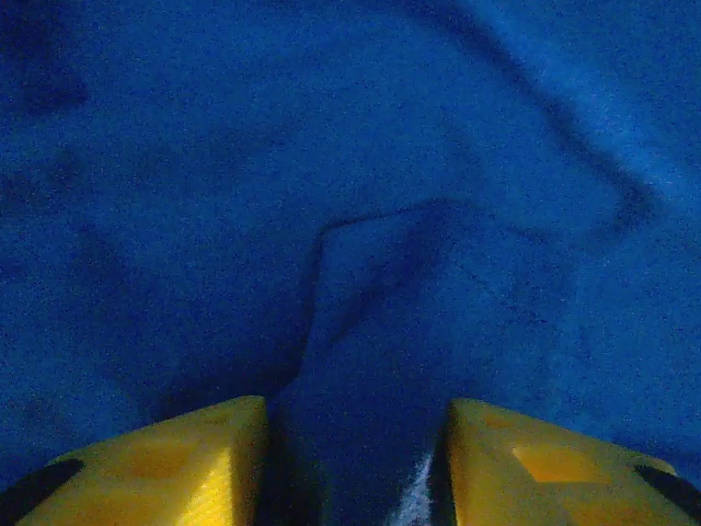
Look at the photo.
(1) distance from camera to the surface at (83, 335), in cm? Reply in plain English.
Solution: Depth: 11.1 cm.
(2) distance from camera to the surface at (439, 156), in cm? Reply in plain English.
Solution: The camera is 11.0 cm from the surface at (439, 156).
(3) Give me the range from the camera to the surface at (679, 126). (Unit: cm) Reply in plain English.
Solution: It's 11.0 cm away.
(4) What distance is the surface at (433, 116) from the camera at, in cm? Reply in plain English.
Solution: Looks like 10.9 cm.
(5) 30 cm: is the surface at (250, 94) farther than that from the camera? Write 1 for yes and 0 for no.
Solution: 0
(6) What's the depth to the surface at (75, 258), in cm? Reply in plain English.
Solution: Somewhere near 11.0 cm.
